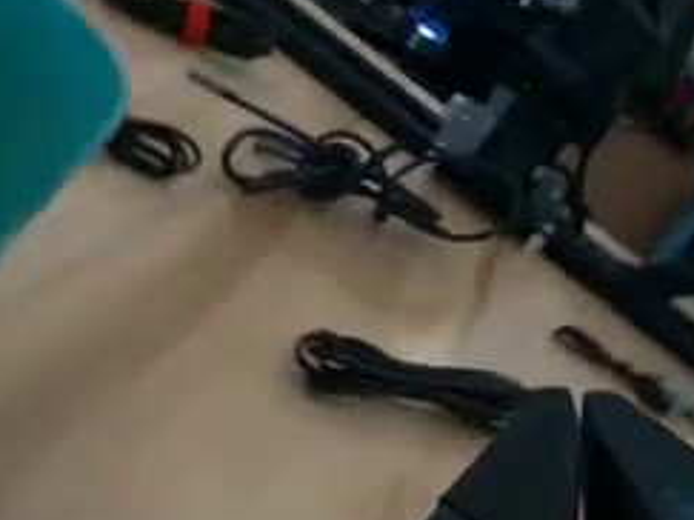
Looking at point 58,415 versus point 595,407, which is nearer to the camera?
point 595,407

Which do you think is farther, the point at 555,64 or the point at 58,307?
the point at 555,64

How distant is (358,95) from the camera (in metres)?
0.78

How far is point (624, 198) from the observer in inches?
98.48

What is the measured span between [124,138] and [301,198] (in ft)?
0.40

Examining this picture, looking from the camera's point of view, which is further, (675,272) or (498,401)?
(675,272)

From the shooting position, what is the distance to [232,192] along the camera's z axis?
535 mm

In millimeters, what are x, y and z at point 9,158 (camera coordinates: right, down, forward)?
(-101, -31, 303)

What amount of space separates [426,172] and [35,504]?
19.57 inches

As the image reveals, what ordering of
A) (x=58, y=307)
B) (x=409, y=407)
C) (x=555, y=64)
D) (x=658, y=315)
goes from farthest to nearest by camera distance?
(x=658, y=315) → (x=555, y=64) → (x=409, y=407) → (x=58, y=307)

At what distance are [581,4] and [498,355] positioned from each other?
0.745ft

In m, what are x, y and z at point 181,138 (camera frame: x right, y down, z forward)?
(-0.084, -0.063, 0.505)

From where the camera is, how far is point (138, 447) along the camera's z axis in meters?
0.35

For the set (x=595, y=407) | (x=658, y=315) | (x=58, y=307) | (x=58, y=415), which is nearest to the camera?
(x=595, y=407)

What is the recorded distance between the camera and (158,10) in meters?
0.65

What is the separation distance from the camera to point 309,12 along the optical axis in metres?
0.84

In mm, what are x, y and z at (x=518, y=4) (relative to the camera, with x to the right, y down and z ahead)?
(113, -168, 601)

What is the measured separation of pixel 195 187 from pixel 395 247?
14.6 centimetres

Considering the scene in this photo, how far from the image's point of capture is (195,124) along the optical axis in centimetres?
57.8

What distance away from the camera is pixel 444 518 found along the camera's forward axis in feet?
0.23

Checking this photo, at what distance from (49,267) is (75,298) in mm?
18

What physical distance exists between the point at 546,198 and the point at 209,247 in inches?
14.66

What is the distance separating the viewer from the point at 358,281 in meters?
0.54
